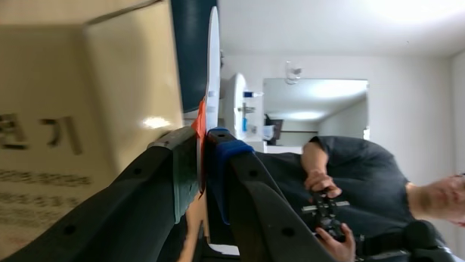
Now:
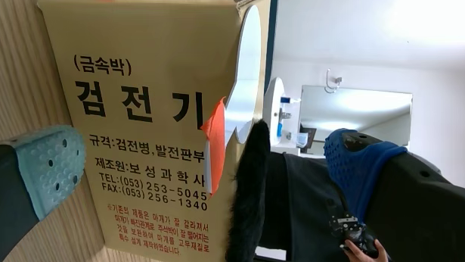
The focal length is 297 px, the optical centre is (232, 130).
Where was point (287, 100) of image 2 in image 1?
[250, 94]
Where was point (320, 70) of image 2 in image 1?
[280, 63]
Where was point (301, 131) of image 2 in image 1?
[267, 124]
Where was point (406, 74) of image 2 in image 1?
[361, 62]
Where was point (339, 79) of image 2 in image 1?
[299, 70]
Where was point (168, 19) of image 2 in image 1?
[13, 40]
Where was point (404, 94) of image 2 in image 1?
[360, 80]
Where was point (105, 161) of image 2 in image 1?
out of view
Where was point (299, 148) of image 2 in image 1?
[265, 141]
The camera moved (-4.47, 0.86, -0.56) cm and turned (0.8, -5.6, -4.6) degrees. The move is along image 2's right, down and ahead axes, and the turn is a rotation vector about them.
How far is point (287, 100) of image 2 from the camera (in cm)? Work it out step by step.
Match in image 1: (250, 94)
Lens distortion: small
Without the rotation = (250, 94) rotated by (-0.8, 5.6, 4.6) degrees = (282, 101)
Parallax in x = 282 − 287 = -5 px, too small to triangulate
Depth ≈ 256.6 cm
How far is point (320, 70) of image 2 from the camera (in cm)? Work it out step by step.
Match in image 1: (280, 63)
Lens distortion: small
Without the rotation = (280, 63) rotated by (-0.8, 5.6, 4.6) degrees = (315, 71)
Parallax in x = 315 − 320 = -5 px, too small to triangulate
Depth ≈ 259.5 cm
